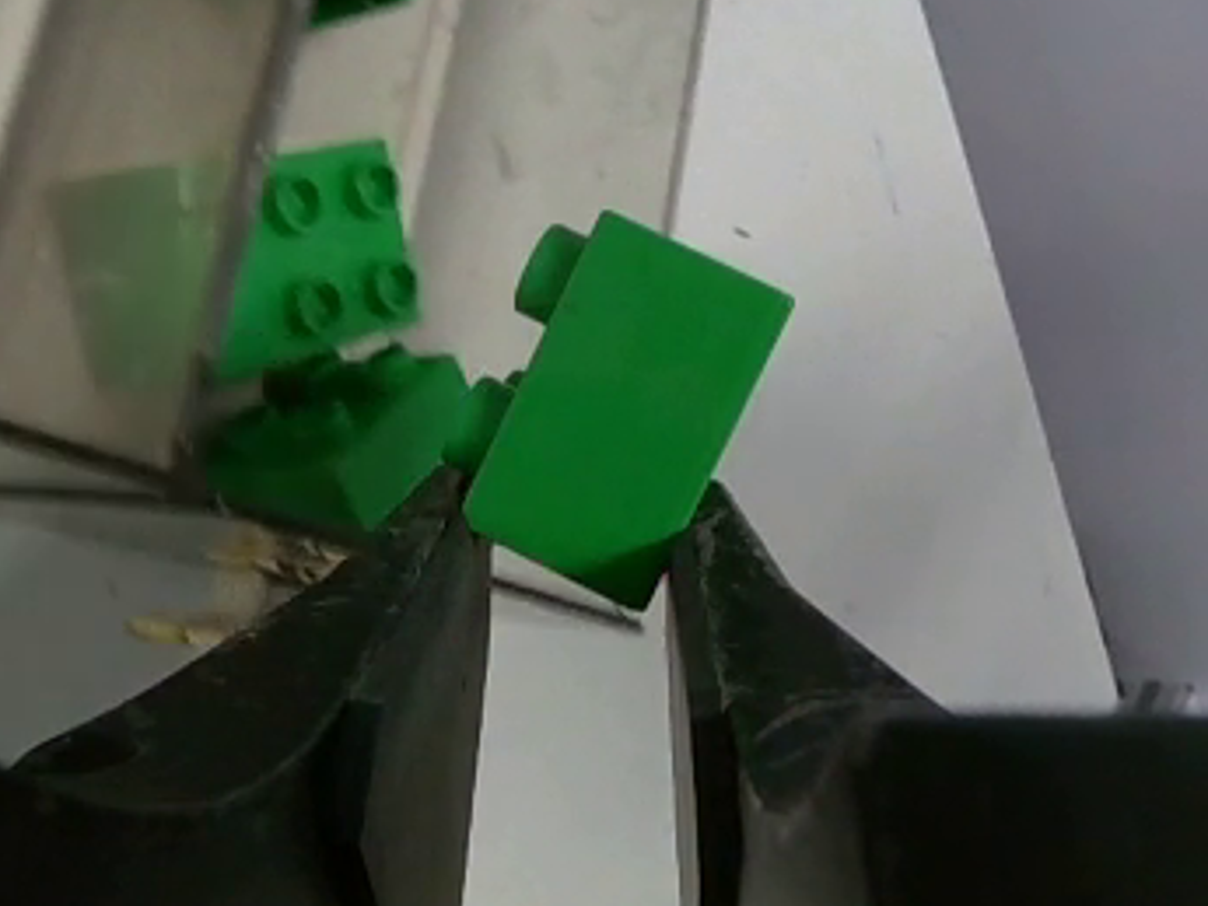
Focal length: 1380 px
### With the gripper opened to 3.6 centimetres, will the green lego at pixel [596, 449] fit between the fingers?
yes

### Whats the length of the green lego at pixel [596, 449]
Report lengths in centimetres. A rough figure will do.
3 centimetres

